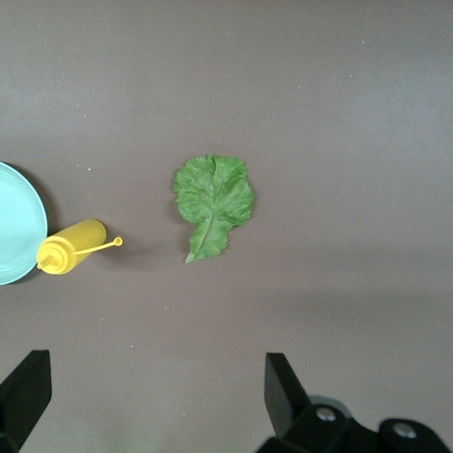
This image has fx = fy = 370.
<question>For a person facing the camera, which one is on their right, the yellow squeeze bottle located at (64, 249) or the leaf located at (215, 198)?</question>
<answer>the yellow squeeze bottle</answer>
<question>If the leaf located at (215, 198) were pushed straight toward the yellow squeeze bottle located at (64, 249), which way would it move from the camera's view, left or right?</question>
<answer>left</answer>
